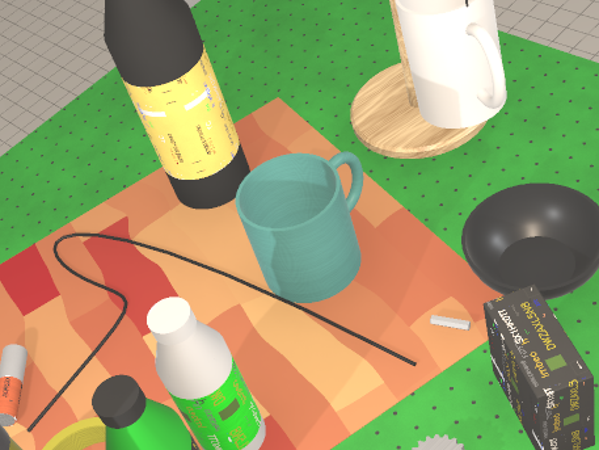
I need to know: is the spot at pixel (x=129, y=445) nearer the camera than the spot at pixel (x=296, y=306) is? yes
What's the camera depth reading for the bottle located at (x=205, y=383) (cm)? 64.2 cm
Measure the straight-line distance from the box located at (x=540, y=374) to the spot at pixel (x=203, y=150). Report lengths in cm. 38.1 cm
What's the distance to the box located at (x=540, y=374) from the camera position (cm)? 60.9 cm
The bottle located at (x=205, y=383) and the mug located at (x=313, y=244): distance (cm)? 16.3 cm
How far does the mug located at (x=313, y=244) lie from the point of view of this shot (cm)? 75.6 cm
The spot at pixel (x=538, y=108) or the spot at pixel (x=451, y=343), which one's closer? the spot at pixel (x=451, y=343)
